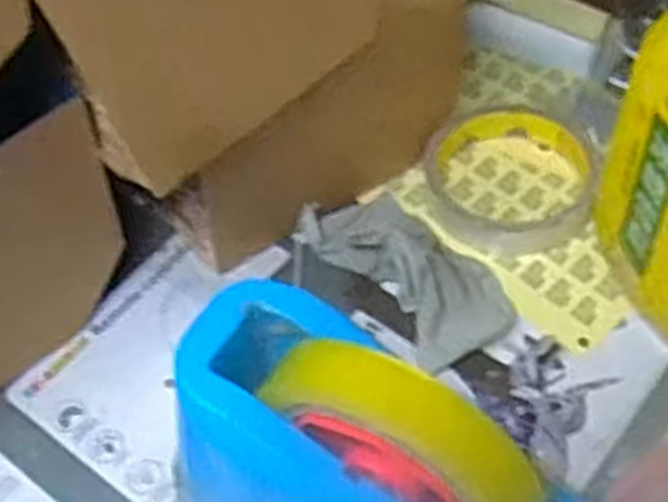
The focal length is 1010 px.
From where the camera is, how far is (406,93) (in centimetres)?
50.2

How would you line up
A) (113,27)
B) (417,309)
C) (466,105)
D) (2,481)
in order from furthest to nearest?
(466,105), (417,309), (2,481), (113,27)

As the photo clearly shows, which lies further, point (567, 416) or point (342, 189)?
point (342, 189)

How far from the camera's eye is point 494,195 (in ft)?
1.763

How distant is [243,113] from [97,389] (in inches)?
5.91

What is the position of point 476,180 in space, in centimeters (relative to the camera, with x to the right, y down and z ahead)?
(7.6, -3.7, 54.2)

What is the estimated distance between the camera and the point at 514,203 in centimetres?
53.5

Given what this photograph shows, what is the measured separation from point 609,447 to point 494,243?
0.119 metres

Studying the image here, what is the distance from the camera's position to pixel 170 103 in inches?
15.41

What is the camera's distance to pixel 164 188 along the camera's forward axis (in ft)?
1.355

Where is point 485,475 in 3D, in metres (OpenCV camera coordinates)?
(0.054, 0.080, 0.369)

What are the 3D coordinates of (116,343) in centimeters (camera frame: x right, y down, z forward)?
(-10.4, 4.4, 48.4)

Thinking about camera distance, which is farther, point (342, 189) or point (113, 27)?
point (342, 189)

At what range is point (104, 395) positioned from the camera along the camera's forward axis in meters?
0.467

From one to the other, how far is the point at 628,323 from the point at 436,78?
153 mm

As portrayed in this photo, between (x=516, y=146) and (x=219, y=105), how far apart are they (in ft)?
0.682

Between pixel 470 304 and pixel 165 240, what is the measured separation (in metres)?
0.160

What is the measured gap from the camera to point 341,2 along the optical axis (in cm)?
43.0

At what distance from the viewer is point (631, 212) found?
452mm

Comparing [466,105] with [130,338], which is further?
[466,105]

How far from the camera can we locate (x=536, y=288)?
50.0cm

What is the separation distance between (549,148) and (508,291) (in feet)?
0.327

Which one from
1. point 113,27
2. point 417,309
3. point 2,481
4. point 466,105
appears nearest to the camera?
point 113,27
